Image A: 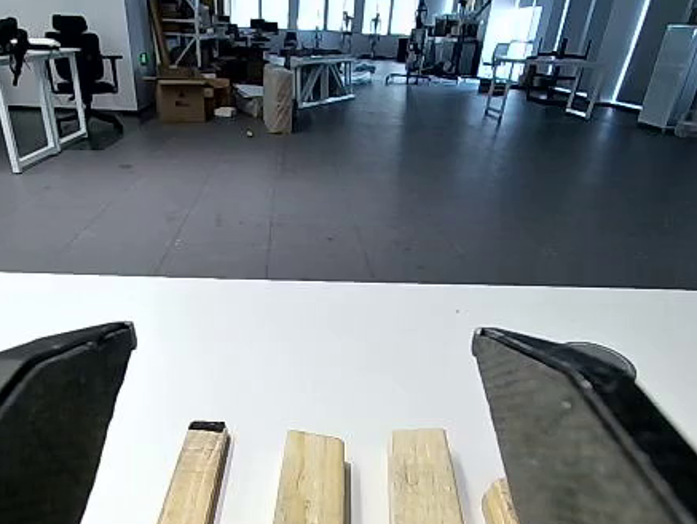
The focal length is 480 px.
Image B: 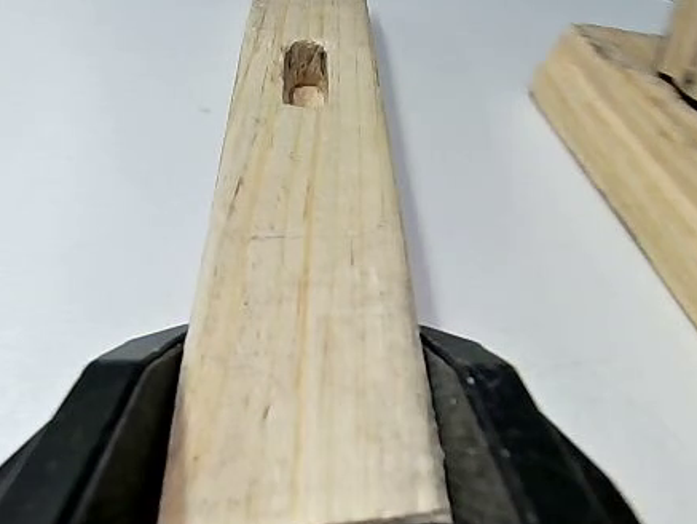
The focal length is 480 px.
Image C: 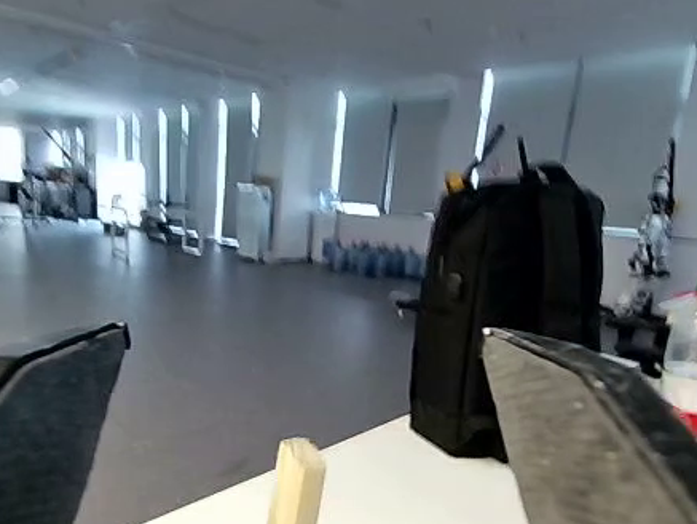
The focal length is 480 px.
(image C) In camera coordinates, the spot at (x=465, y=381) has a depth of seventy-four centimetres.
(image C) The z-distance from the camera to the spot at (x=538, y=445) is seven centimetres.
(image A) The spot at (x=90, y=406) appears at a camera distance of seven centimetres.
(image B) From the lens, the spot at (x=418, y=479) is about six centimetres away.
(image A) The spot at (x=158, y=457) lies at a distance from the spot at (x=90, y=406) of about twenty-three centimetres.
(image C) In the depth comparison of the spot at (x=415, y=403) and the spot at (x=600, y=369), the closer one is the spot at (x=600, y=369).
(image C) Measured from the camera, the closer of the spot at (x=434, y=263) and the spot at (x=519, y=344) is the spot at (x=519, y=344).
